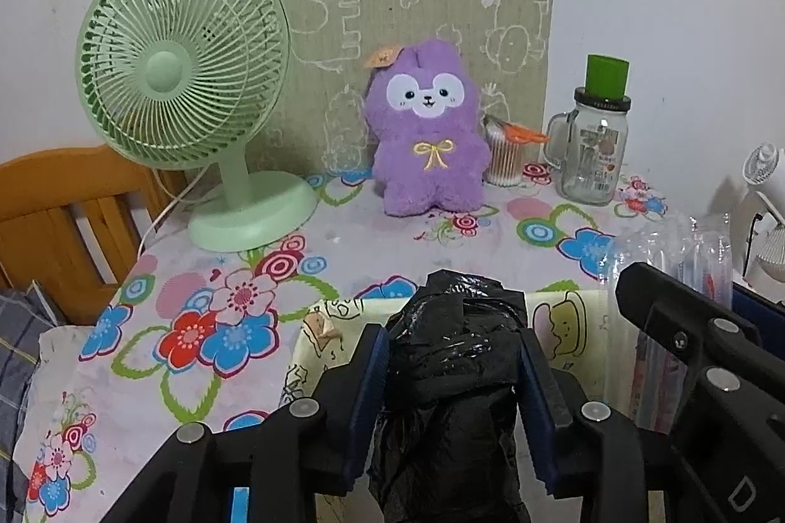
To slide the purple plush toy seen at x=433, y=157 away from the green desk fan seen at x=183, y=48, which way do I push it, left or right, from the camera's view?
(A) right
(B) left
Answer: A
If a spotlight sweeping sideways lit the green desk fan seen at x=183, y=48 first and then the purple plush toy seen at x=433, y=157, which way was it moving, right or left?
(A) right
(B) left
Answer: A
